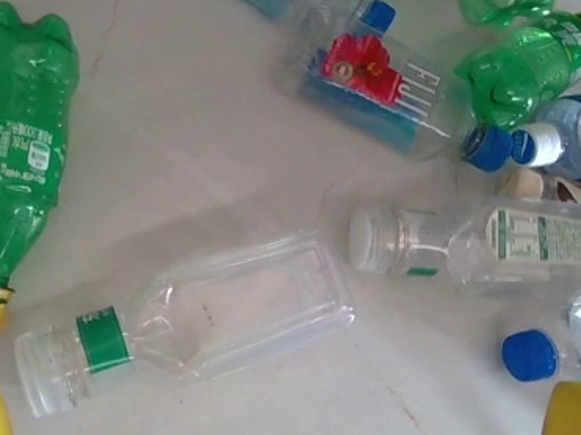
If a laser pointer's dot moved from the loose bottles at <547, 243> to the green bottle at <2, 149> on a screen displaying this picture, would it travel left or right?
left
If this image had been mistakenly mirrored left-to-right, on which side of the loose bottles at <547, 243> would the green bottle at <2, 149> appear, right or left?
right
